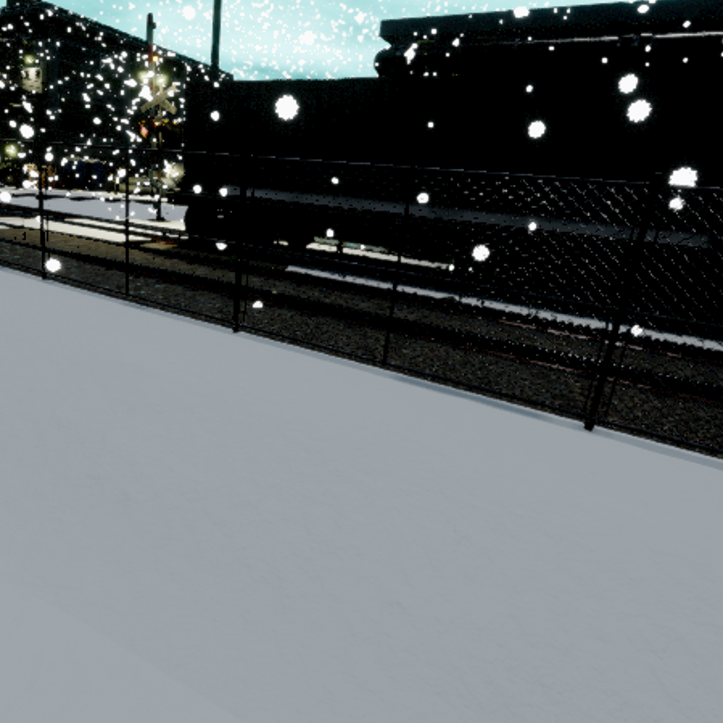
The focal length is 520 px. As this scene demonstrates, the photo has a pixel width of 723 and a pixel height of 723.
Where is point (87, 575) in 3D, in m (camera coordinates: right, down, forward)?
(-1.53, 1.19, 2.76)

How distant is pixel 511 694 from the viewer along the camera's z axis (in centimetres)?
252

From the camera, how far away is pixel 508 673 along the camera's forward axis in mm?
2608

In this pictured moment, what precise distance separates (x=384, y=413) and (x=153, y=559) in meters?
2.34

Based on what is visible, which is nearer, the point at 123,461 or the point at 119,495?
the point at 119,495

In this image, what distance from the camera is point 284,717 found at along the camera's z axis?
2.23 metres

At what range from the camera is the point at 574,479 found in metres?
4.00

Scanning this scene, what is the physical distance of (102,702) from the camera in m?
1.64

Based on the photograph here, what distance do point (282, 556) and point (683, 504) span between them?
280 centimetres

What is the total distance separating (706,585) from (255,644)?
2417 mm

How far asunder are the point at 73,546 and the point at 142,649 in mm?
917

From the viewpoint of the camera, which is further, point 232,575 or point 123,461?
point 123,461

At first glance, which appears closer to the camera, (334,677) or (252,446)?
(334,677)

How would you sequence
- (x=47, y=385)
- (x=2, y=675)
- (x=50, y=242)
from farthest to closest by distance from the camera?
1. (x=50, y=242)
2. (x=47, y=385)
3. (x=2, y=675)

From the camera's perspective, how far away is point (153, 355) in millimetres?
5313

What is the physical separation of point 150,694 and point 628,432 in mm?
4563

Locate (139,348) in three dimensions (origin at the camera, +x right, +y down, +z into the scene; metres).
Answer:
(-2.46, -0.14, 5.44)

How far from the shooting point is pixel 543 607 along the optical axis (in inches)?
113

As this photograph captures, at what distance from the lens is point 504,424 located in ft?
15.8

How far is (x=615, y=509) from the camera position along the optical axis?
144 inches

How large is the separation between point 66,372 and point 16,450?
1.07 m

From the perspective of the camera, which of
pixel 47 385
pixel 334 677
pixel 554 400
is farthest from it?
pixel 554 400

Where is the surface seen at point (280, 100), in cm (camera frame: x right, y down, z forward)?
(-43, -138, 264)
